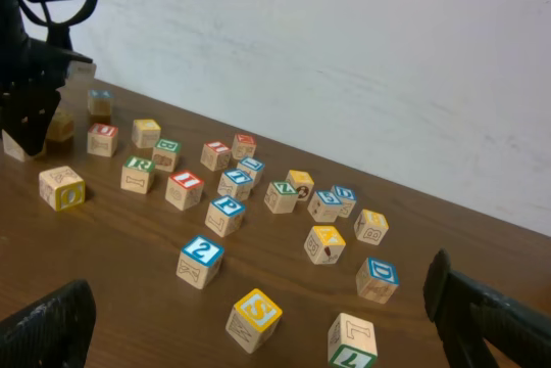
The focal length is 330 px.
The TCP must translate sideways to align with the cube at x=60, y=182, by 7.3 in to the left.
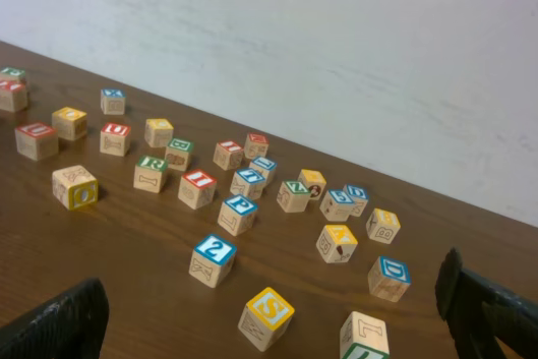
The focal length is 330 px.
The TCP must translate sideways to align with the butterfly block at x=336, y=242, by 2.9 in to the right.
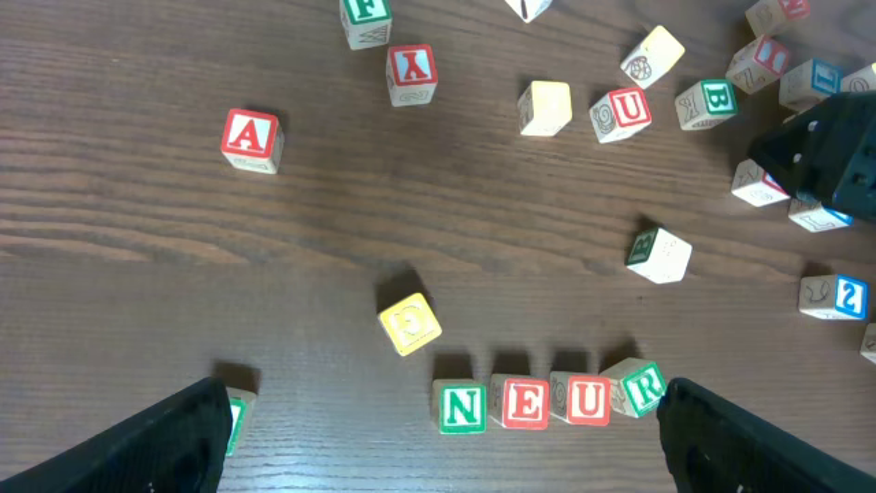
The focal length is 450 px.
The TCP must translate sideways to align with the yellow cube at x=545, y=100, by 3.0 in to the right.
